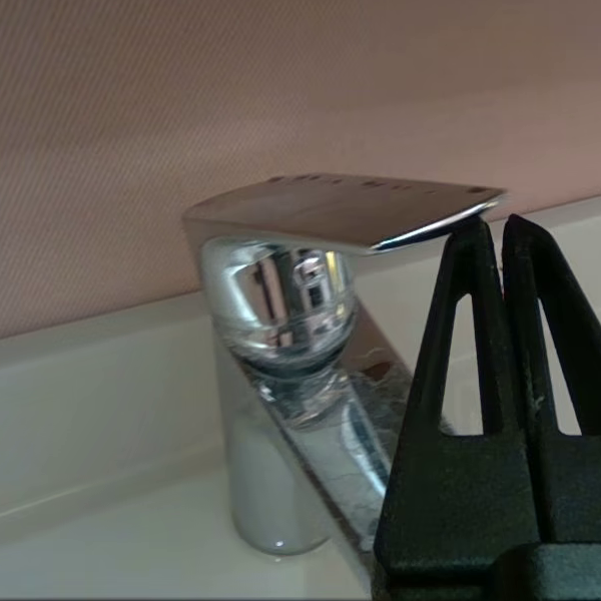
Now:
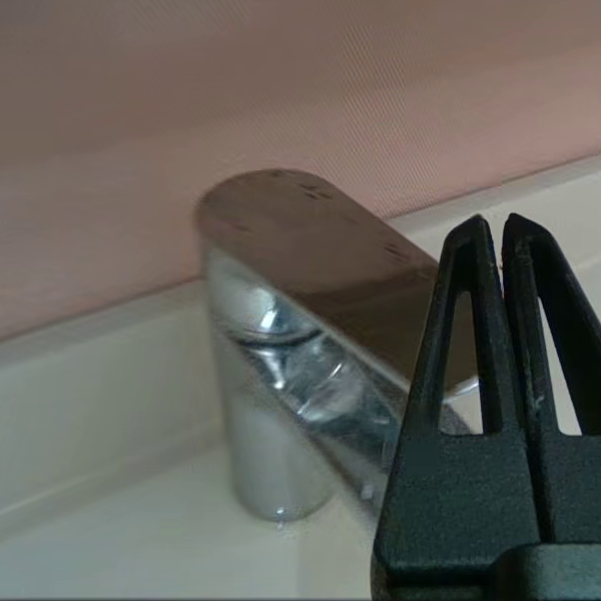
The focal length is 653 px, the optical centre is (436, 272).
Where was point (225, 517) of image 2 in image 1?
[220, 543]
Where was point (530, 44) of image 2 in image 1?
[576, 65]
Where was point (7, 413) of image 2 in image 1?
[3, 414]
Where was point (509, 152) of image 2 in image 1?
[548, 178]
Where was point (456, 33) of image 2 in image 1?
[498, 48]
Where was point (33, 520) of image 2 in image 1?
[22, 529]
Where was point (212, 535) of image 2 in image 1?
[204, 562]
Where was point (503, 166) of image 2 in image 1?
[540, 192]
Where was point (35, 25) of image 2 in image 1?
[54, 12]
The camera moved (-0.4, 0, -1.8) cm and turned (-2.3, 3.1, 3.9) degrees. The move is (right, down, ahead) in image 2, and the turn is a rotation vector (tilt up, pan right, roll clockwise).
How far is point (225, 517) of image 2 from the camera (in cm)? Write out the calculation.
Match in image 1: (220, 543)
Lens distortion: small
Corrected for the turn = (220, 543) rotated by (2.3, -3.1, -3.9) degrees = (202, 533)
Shift in x = 202 − 225 = -23 px
Pixels from centre = 202 − 436 = -234 px
Depth = (focal length × move right − pixels from centre × move ahead) ÷ shift = (653 × (-0.4) − (-234) × (-1.8)) ÷ (-23) = (-261.2 − 421.2) ÷ (-23) = -682.4 ÷ (-23) = 29.7 cm
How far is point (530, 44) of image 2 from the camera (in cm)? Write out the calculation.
Match in image 1: (576, 65)
Lens distortion: small
Corrected for the turn = (576, 65) rotated by (2.3, -3.1, -3.9) degrees = (526, 30)
Shift in y = 30 − 44 = -14 px
Pixels from centre = 30 − 272 = -242 px
Depth = (focal length × move down − pixels from centre × move ahead) ÷ shift = (653 × 0 − (-242) × (-1.8)) ÷ (-14) = (0 − 435.6) ÷ (-14) = -435.6 ÷ (-14) = 31.1 cm
